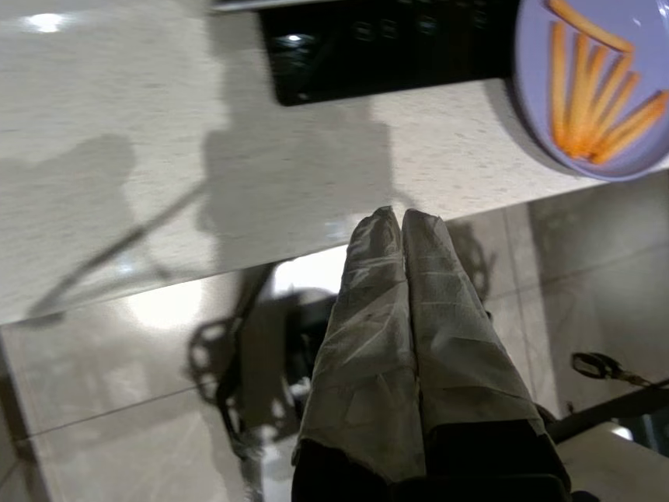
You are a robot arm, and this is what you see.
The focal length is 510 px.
> Compute the depth of the plate at (610,73) in camera coordinates.
Approximately 40.0 cm.
> For this photo, is the point at (70,436) or the point at (7,281) closer to the camera?
The point at (7,281).
> Estimate the camera's range to the point at (167,228).
Approximately 32.8 cm.
> Are the camera and the point at (89,414) separated by more than 53 cm? True or false?
True.
